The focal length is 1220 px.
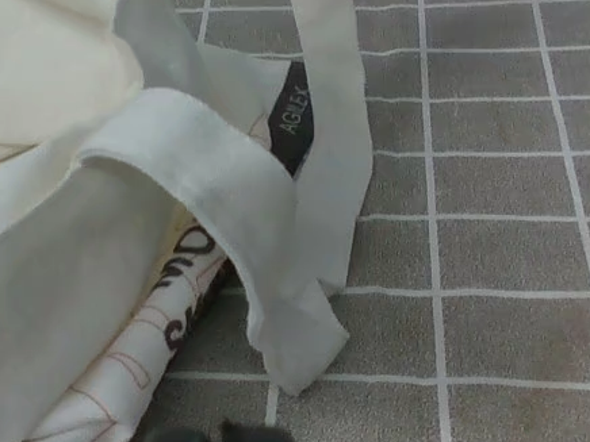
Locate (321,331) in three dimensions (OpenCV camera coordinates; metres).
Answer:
(0.008, 0.032, 0.363)

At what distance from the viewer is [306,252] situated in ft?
1.332

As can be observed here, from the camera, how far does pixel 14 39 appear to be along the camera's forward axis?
1.439 feet

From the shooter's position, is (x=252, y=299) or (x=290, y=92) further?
(x=290, y=92)

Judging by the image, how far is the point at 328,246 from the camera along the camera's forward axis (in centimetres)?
41.3

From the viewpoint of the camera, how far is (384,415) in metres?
0.355

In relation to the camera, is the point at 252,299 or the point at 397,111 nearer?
the point at 252,299

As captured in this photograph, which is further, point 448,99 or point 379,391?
point 448,99

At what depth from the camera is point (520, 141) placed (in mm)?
466

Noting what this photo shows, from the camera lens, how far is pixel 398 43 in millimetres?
527

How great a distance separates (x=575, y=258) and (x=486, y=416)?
0.079m

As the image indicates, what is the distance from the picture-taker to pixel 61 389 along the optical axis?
0.303 meters

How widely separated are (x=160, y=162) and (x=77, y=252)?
0.033 m

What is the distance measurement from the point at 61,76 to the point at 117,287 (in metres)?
0.148

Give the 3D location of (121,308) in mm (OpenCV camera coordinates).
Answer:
(-45, 23, 318)

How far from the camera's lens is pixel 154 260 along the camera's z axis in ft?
1.089

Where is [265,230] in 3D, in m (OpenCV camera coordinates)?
(-0.007, 0.002, 0.306)

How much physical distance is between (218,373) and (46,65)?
0.140 meters

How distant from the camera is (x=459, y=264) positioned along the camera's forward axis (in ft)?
1.342

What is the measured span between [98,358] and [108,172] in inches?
1.91

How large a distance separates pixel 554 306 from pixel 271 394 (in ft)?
0.309
